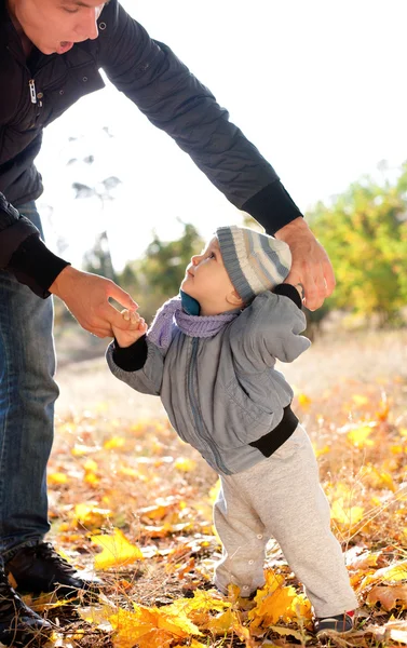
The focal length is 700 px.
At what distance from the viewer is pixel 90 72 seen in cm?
239

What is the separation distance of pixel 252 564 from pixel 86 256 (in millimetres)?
15162

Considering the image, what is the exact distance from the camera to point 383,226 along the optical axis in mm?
17000

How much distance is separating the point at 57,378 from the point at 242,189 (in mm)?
11572

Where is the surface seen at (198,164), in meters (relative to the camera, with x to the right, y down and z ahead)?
(-0.02, -0.59, 2.60)

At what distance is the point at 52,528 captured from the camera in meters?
3.47

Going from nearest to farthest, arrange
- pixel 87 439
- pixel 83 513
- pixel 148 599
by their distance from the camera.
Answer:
pixel 148 599, pixel 83 513, pixel 87 439

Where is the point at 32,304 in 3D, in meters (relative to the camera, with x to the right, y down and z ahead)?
(-0.61, -0.07, 2.52)

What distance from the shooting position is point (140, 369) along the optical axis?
2.12 m

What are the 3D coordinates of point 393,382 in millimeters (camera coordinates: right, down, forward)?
(1601, 496, 5941)

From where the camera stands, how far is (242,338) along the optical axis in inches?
77.5

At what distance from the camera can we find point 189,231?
2247cm

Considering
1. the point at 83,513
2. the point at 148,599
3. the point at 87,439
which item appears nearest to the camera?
the point at 148,599

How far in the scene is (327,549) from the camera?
203 cm

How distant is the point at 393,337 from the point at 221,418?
9652 mm

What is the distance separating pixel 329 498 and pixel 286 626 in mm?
817

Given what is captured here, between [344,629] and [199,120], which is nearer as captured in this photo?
[344,629]

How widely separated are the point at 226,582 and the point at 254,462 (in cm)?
53

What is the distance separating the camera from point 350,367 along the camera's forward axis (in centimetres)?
736

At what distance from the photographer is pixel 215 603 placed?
2.07 m

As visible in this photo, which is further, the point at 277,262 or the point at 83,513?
the point at 83,513

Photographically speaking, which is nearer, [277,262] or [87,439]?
[277,262]

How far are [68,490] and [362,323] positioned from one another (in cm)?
1483
